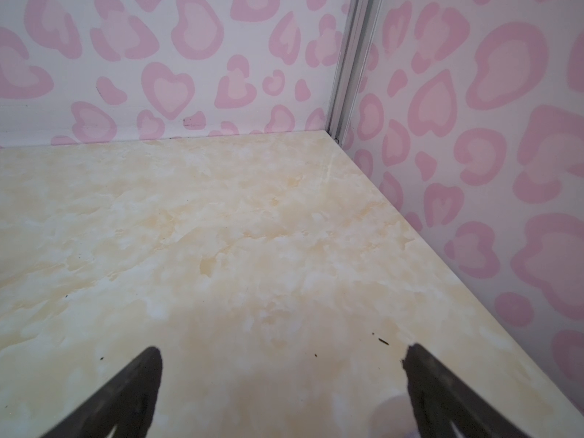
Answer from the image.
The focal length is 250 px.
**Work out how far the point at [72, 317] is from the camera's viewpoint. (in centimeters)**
About 17.9cm

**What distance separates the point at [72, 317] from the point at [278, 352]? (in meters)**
About 0.158m

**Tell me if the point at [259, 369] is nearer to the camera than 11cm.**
No

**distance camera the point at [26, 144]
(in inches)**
About 13.5in

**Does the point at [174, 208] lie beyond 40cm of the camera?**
No

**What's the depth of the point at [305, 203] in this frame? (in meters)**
About 0.308m

